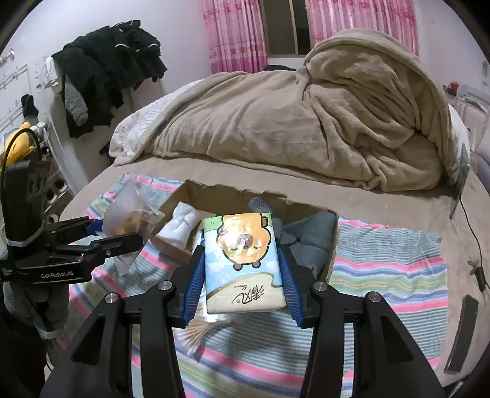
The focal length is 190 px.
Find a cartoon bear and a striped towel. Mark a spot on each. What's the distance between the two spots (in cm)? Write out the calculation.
Cartoon bear: at (244, 237), depth: about 11.3 cm
Striped towel: at (259, 355), depth: about 16.7 cm
Difference across the image: about 16.3 cm
Depth difference = 16.7 - 11.3 = 5.4 cm
Distance = sqrt(difference across the image^2 + depth difference^2) = sqrt(16.3^2 + 5.4^2) = 17.2 cm
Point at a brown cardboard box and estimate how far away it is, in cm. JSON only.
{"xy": [216, 199], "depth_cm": 31.6}
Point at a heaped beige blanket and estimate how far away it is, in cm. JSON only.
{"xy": [361, 116], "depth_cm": 33.2}
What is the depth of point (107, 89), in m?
0.999
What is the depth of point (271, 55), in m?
2.166
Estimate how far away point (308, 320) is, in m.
0.061
